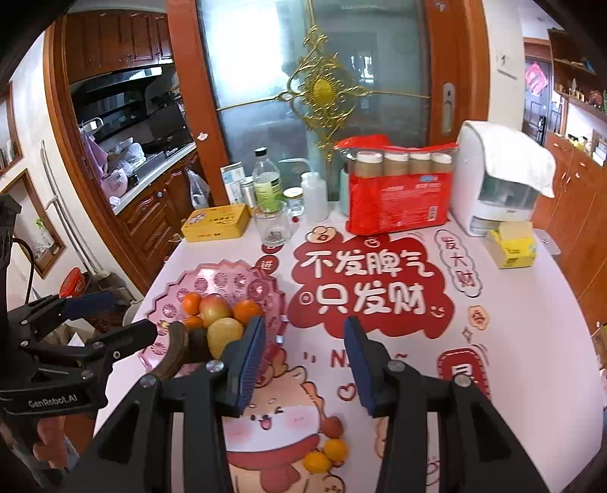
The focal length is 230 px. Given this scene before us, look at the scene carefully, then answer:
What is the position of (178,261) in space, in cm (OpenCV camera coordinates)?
(-34.5, 0.0, 56.8)

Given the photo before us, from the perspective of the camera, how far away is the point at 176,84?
58.95 inches

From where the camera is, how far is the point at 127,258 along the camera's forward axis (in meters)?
1.00

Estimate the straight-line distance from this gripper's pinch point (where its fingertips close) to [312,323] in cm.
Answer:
27.9

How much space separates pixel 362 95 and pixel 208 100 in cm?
42.2

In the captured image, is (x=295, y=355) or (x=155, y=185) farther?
(x=155, y=185)

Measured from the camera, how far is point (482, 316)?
34.5 cm

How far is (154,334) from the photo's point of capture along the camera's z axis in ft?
0.42

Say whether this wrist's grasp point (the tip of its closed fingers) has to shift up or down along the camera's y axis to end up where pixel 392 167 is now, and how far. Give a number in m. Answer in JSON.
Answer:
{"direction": "up", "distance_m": 0.237}

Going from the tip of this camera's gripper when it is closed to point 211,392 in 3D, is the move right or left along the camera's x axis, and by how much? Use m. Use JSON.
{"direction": "left", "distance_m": 0.032}

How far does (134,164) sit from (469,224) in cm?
175.3

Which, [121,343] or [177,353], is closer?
[121,343]

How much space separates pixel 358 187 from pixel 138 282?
4.308 feet

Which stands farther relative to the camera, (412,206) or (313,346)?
(412,206)

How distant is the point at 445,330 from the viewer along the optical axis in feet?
1.13

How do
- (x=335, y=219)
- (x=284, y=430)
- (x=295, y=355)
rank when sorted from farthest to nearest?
(x=335, y=219), (x=295, y=355), (x=284, y=430)

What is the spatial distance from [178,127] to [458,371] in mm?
2379

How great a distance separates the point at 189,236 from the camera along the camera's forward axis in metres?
0.61

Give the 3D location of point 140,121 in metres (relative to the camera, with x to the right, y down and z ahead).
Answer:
(-1.522, -1.298, 1.457)

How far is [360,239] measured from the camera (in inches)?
21.43

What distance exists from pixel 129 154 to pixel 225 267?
4.715 ft

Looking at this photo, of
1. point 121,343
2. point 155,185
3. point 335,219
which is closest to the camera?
point 121,343

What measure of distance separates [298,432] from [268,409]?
0.06 m

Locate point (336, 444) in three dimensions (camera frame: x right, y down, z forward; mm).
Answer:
(41, 234, 226)

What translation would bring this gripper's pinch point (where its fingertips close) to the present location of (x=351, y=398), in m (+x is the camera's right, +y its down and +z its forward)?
(0.068, 0.165, 0.164)

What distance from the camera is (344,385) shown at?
0.31 metres

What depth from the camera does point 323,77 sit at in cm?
45.8
